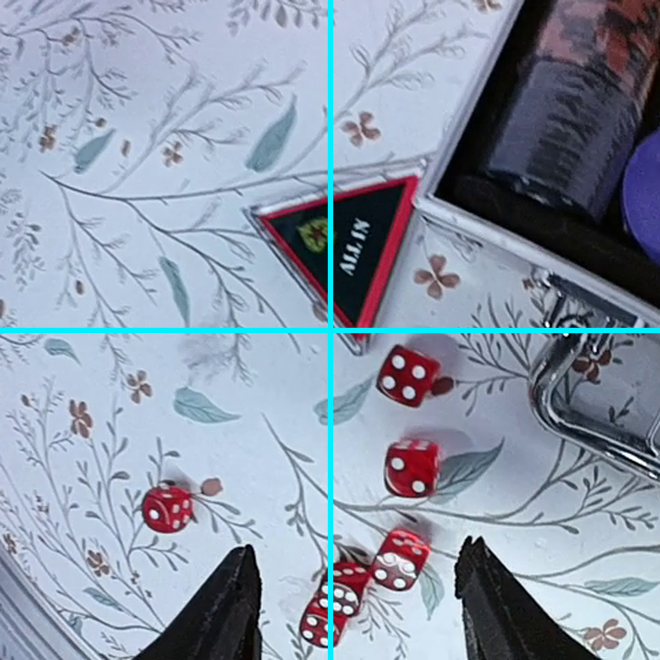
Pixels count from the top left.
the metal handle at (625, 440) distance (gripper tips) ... 9.0 cm
